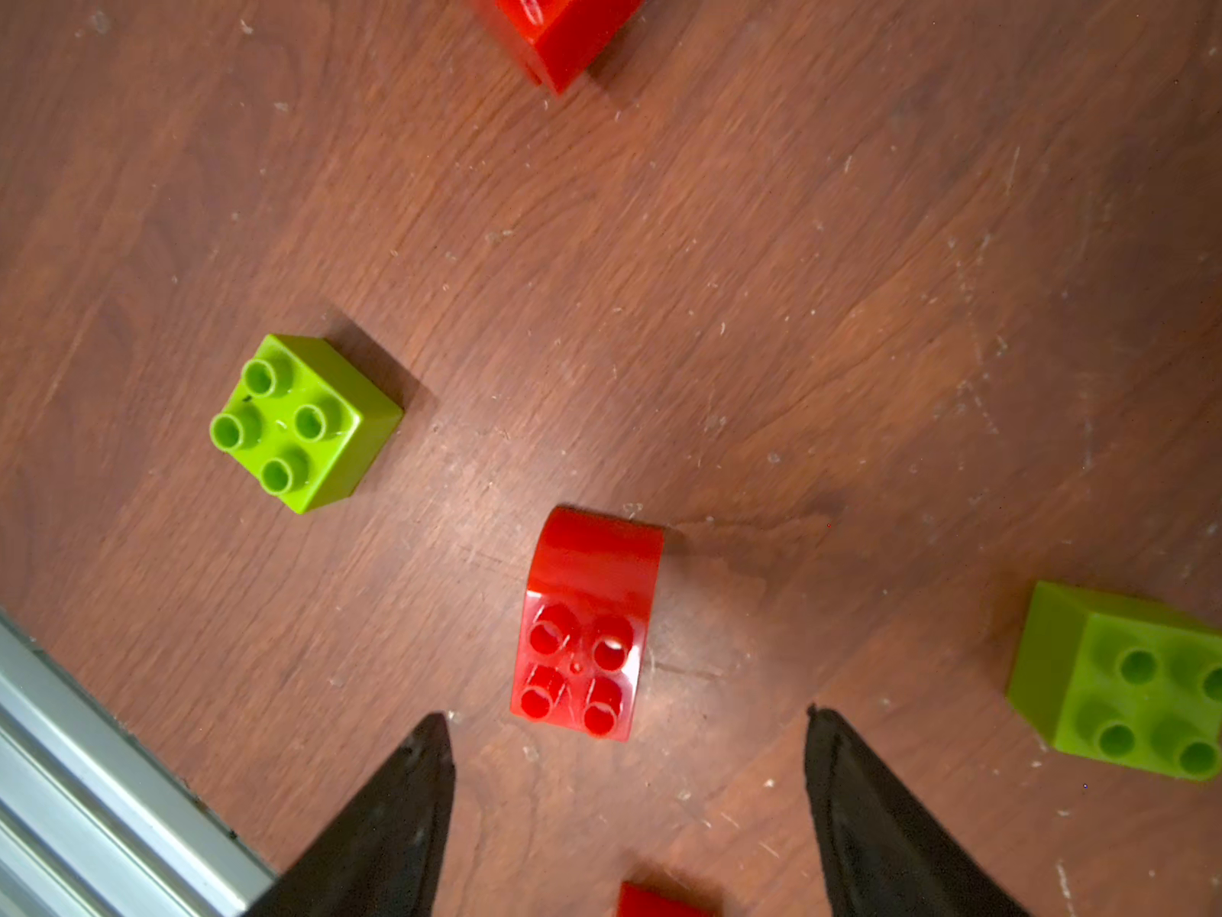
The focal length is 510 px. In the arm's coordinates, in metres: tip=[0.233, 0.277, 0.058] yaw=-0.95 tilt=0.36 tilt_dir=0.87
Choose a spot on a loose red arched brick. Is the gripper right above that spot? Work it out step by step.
Loose red arched brick: pixel (588, 629)
Spot straight below the gripper: (648, 660)
Offset right in the picture ~ -0.015 m
Offset up in the picture ~ 0.007 m
Picture right, in the arm's axes = (cos(yaw), sin(yaw)) = (cos(-0.95), sin(-0.95)) = (0.582, -0.813)
Picture up, in the arm's axes = (-sin(yaw), cos(yaw)) = (0.813, 0.582)
Move = offset right * picture right + offset up * picture up = -0.015 * (0.582, -0.813) + 0.007 * (0.813, 0.582) = (-0.003, 0.016) m
Target = tip + move = (0.233, 0.277) + (-0.003, 0.016) = (0.230, 0.293) m
Length of the move = sqrt((-0.003)**2 + 0.016**2) = 0.016 m
Lined up (within 0.02 m)? 0.016 < 0.02, so yes
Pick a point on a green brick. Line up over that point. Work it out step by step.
Green brick: pixel (306, 422)
Spot straight below the gripper: (648, 660)
Offset right in the picture ~ -0.085 m
Offset up in the picture ~ 0.052 m
Picture right, in the arm's axes = (cos(yaw), sin(yaw)) = (cos(-0.95), sin(-0.95)) = (0.582, -0.813)
Picture up, in the arm's axes = (-sin(yaw), cos(yaw)) = (0.813, 0.582)
Move = offset right * picture right + offset up * picture up = -0.085 * (0.582, -0.813) + 0.052 * (0.813, 0.582) = (-0.007, 0.099) m
Target = tip + move = (0.233, 0.277) + (-0.007, 0.099) = (0.226, 0.376) m
Length of the move = sqrt((-0.007)**2 + 0.099**2) = 0.099 m
Already lined up (within 0.02 m)? 0.099 >= 0.02, so no
